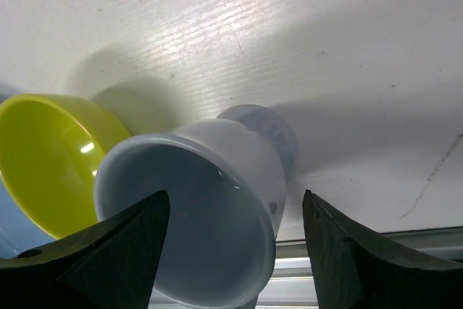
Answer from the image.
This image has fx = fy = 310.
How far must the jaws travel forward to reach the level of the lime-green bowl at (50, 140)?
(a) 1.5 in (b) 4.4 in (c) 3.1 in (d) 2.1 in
c
